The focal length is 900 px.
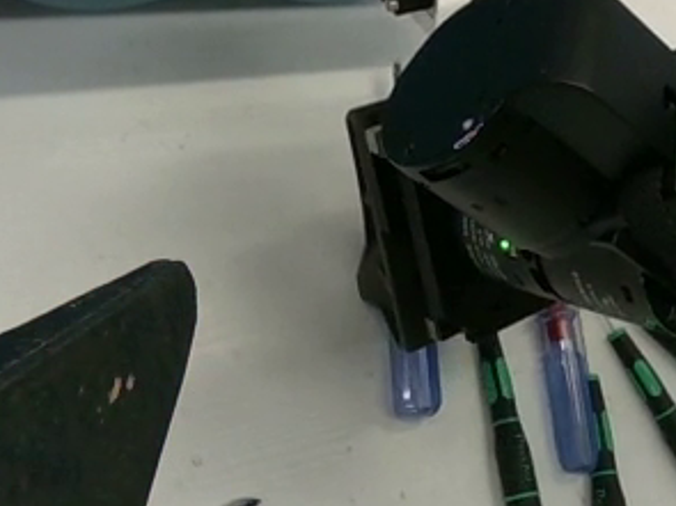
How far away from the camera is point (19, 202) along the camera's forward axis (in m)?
0.401

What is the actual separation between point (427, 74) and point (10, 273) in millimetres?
225

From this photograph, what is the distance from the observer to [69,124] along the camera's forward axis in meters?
0.420

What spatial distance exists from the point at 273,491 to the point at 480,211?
0.675 ft

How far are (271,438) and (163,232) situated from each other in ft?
0.336

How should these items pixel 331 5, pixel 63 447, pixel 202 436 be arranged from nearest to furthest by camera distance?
pixel 63 447, pixel 202 436, pixel 331 5

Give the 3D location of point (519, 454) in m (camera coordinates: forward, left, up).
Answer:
(0.419, -0.085, -0.094)

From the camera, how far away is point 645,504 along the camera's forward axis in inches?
17.48

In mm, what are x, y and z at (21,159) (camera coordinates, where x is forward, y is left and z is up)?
(408, 133, 41)

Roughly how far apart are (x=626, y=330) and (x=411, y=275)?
18.6 centimetres

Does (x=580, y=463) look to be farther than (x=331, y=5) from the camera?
No

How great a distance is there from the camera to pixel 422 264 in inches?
13.23

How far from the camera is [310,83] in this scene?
468 millimetres

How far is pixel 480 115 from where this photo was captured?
0.684ft

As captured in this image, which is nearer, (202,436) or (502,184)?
(502,184)

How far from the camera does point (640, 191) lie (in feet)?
0.703

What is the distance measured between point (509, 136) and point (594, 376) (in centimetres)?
27.8

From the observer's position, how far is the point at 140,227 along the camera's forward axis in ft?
1.358

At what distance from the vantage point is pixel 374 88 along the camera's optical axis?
48.0cm

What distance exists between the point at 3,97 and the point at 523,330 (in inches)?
10.49

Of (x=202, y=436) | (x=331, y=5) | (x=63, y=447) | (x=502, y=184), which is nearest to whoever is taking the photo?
(x=63, y=447)

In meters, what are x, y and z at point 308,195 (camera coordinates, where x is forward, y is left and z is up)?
(0.445, 0.013, 0.028)

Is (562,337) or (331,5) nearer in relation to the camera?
(562,337)
